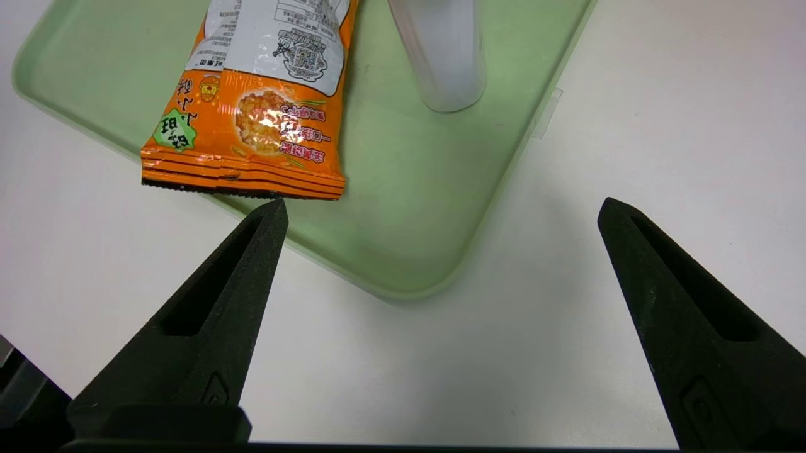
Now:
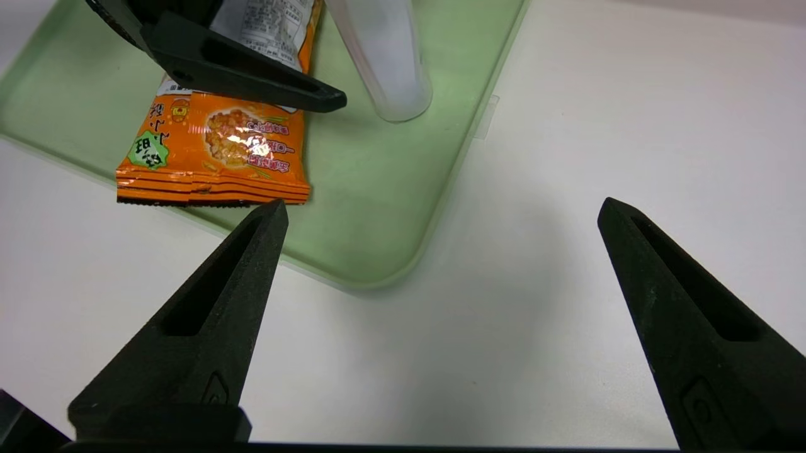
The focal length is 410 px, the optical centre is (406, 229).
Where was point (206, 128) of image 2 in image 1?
[237, 110]
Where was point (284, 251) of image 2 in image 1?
[314, 250]
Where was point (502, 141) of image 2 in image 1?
[563, 142]
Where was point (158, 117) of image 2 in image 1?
[186, 95]
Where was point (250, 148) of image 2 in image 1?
[283, 135]
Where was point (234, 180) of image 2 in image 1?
[264, 167]
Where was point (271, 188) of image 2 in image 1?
[303, 179]
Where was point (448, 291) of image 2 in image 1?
[491, 308]
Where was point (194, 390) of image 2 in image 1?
on the gripper
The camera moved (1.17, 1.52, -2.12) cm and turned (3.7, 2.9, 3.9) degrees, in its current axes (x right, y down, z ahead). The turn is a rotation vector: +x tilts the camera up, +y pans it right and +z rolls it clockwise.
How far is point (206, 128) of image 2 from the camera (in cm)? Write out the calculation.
Match in image 1: (237, 110)
Lens distortion: small
Corrected for the turn = (237, 110) rotated by (-3.7, -2.9, -3.9) degrees = (208, 148)
Shift in y = 148 - 128 = 20 px
Pixels from centre = 148 - 229 = -81 px
Depth = (focal length · move down - pixels from centre · move ahead) / shift = (410 · 1.52 - (-81) · (-2.12)) / 20 = (623.2 - 171.72) / 20 = 451.48 / 20 = 22.6 cm
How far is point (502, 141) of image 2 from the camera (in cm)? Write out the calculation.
Match in image 1: (563, 142)
Lens distortion: small
Corrected for the turn = (563, 142) rotated by (-3.7, -2.9, -3.9) degrees = (533, 161)
Shift in x = 533 - 502 = 31 px
Pixels from centre = 533 - 406 = 127 px
Depth = (focal length · move right - pixels from centre · move ahead) / shift = (410 · 1.17 - 127 · (-2.12)) / 31 = (479.7 - (-269.24)) / 31 = 748.94 / 31 = 24.2 cm
